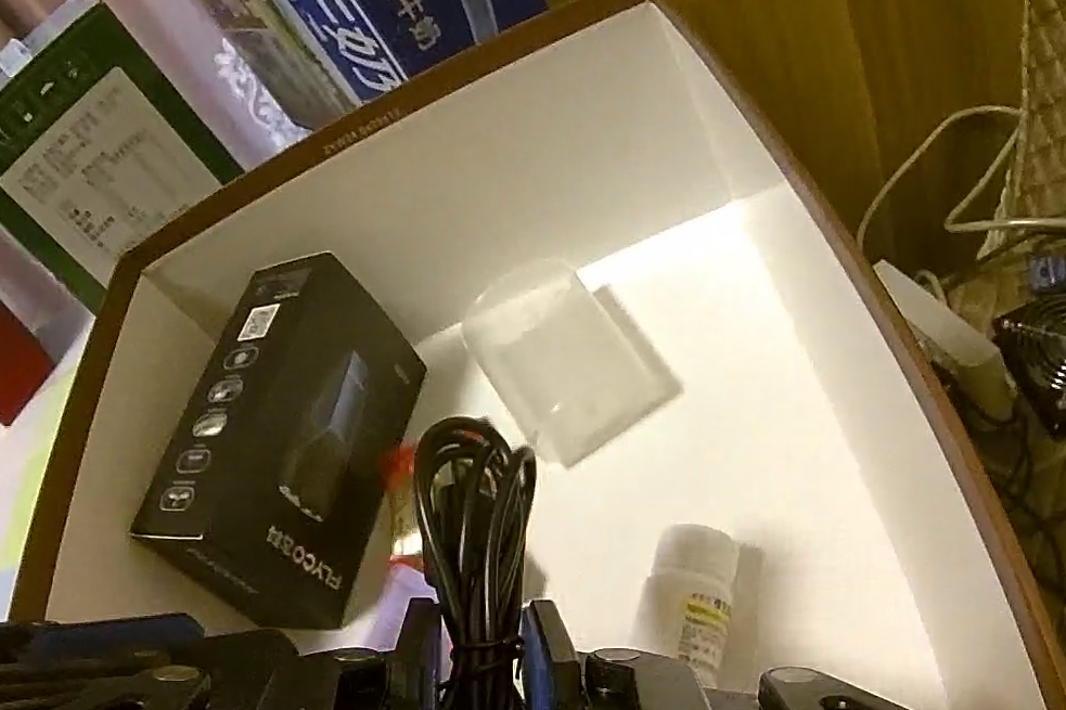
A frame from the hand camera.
Question: I'm curious how long the black carton at (267, 489) is. I need it in inches.
Answer: 5.2

Question: To grasp the black carton at (267, 489), what opening width is needed (inches)?
Answer: 3.2

